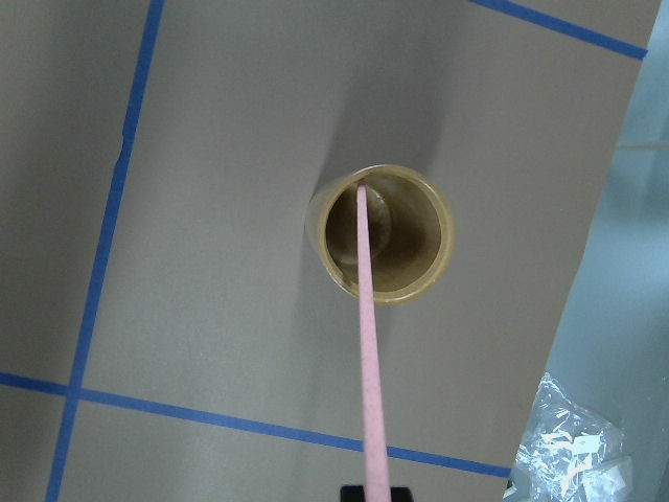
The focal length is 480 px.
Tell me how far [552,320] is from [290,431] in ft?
0.846

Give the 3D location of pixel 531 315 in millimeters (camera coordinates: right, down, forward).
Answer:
(178, 60, 439)

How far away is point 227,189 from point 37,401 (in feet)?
0.772

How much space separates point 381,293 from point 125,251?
217mm

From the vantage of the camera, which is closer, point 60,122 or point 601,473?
point 60,122

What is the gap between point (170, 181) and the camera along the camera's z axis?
386 mm

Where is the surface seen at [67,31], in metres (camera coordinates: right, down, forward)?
(-0.202, -0.163, 0.362)

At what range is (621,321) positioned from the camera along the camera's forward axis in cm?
141.9

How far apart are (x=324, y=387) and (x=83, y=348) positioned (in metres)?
0.204

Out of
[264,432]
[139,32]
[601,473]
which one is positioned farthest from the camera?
[601,473]

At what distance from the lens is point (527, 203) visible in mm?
424

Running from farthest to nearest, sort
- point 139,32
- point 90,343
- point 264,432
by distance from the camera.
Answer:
point 264,432
point 90,343
point 139,32

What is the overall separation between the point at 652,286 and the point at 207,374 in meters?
1.441

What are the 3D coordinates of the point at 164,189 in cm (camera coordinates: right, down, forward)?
(-13.7, -4.8, 38.7)

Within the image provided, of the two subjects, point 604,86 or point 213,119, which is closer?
point 213,119

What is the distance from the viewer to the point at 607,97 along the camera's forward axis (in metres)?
0.419

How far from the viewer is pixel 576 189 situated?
1.403 ft

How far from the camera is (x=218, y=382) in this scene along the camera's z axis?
415mm

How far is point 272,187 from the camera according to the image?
0.397 metres

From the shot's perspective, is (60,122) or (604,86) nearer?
(60,122)

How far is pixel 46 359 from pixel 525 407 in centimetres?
42.2

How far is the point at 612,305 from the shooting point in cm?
140.7

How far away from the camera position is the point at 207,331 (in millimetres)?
407
